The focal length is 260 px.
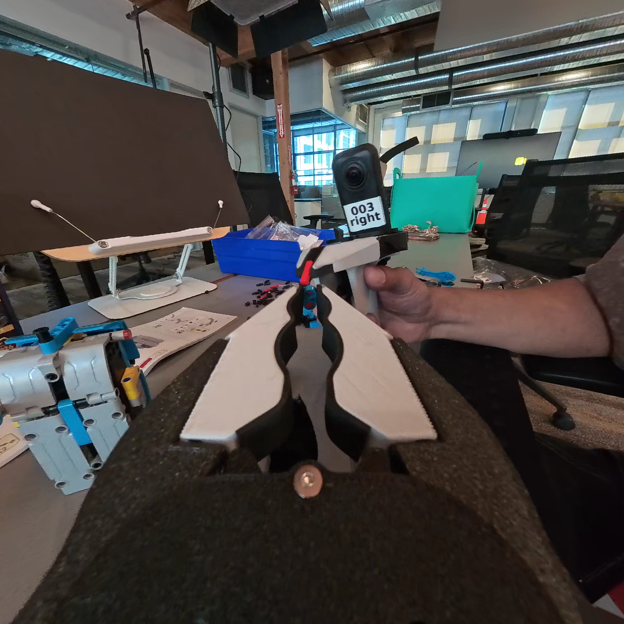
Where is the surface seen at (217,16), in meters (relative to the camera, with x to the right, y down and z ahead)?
(-0.247, -0.776, 0.686)

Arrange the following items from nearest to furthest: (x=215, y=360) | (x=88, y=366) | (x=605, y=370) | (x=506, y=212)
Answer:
(x=215, y=360), (x=88, y=366), (x=605, y=370), (x=506, y=212)

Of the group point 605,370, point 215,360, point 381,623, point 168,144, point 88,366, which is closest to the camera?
point 381,623

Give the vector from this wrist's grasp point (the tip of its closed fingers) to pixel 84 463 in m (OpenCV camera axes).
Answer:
(-0.165, 0.125, 0.038)

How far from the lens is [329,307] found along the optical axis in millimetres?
115

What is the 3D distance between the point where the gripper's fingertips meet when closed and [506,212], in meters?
1.54

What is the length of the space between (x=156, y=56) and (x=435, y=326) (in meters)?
5.21

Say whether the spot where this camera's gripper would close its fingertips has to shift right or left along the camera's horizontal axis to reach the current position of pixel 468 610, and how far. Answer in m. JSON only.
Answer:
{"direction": "right", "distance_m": 0.022}

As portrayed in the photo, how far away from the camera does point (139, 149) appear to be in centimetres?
48.1

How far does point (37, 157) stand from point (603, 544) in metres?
0.78

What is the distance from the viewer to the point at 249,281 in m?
0.67

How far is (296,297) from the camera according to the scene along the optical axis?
0.12m

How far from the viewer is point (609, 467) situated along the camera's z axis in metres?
0.28

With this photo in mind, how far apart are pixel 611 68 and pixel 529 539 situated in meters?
7.13

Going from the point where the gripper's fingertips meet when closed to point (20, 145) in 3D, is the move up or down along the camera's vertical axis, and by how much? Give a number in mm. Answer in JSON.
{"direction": "up", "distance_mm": 221}

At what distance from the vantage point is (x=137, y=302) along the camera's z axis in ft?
1.78

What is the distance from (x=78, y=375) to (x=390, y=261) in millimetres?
786

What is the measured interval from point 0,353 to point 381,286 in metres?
0.26

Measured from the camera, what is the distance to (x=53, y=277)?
1.52m

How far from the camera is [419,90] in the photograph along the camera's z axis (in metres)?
4.82

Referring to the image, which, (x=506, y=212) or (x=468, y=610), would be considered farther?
(x=506, y=212)

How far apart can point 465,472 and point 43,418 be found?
238mm

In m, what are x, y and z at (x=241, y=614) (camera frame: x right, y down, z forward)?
(-0.010, 0.043, 0.037)

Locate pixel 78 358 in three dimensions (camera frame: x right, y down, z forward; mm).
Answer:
(-151, 30, 170)

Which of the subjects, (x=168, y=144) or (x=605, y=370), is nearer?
(x=605, y=370)

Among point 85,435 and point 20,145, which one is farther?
point 20,145

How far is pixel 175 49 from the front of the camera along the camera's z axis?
3708 mm
